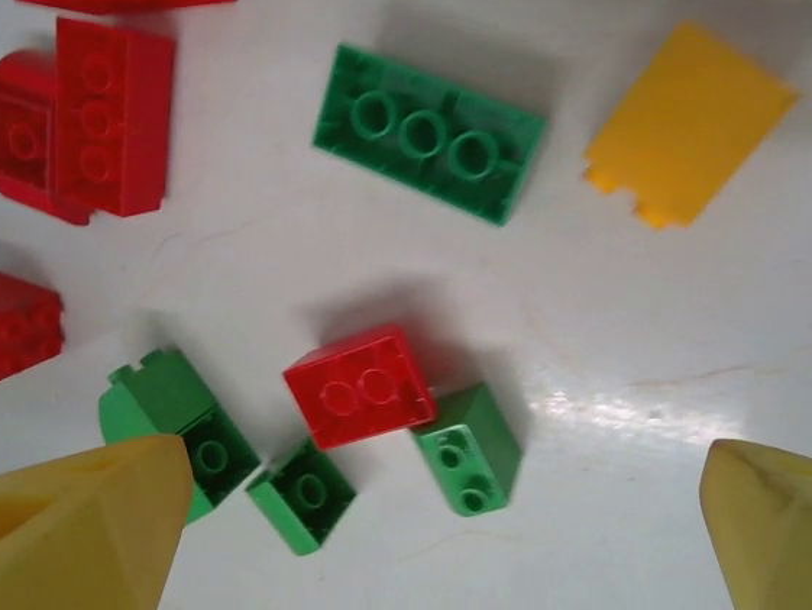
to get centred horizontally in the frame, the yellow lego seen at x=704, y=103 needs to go left.
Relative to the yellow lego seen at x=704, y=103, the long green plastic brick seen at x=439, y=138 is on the left in the image.
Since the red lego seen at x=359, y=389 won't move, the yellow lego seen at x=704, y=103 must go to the left in the image to meet it.
